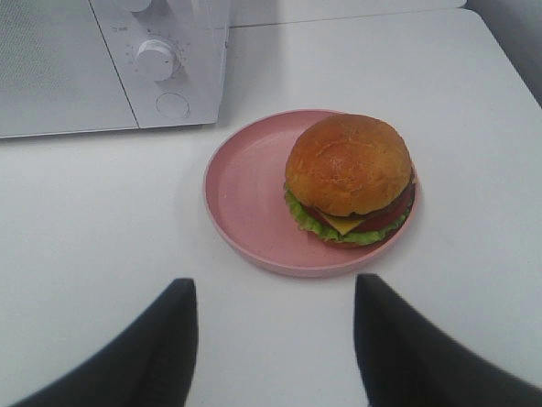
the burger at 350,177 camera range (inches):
14
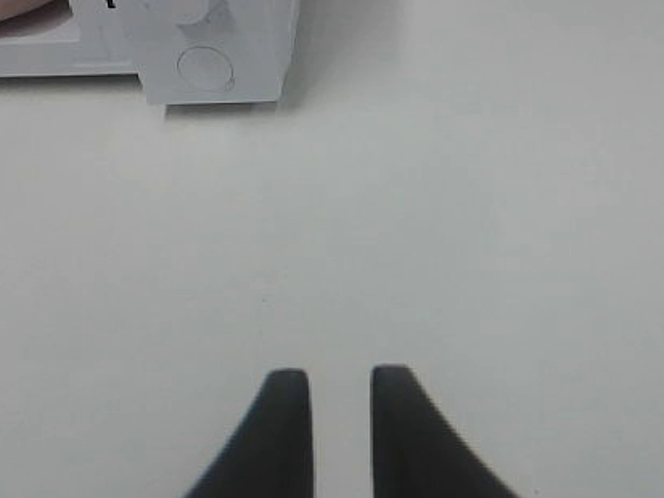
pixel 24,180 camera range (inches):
21
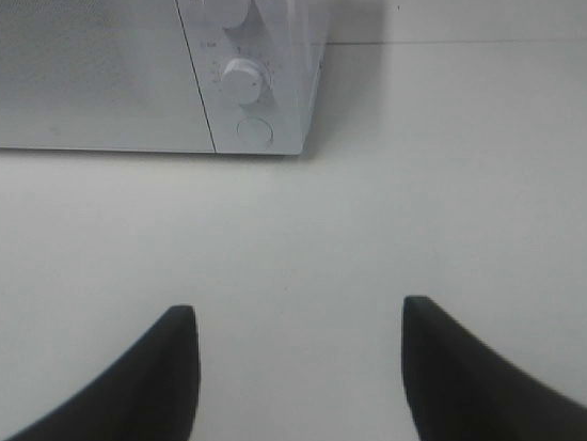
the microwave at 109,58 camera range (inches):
19
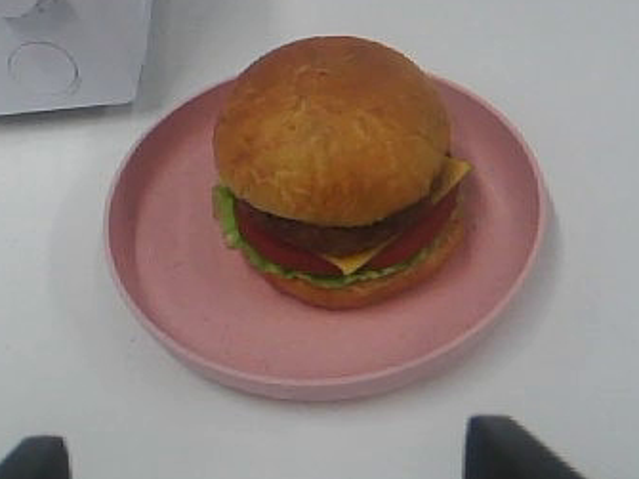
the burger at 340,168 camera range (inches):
15
